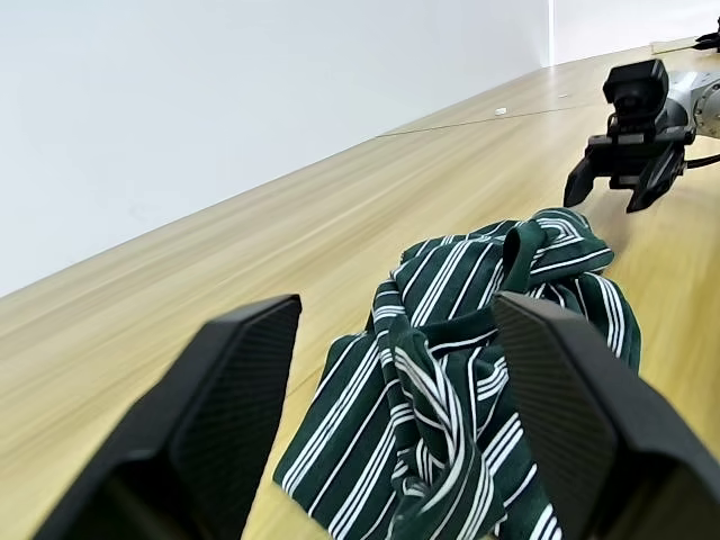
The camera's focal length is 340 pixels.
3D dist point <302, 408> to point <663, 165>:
370 mm
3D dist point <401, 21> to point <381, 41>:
80 mm
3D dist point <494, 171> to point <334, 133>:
446 mm
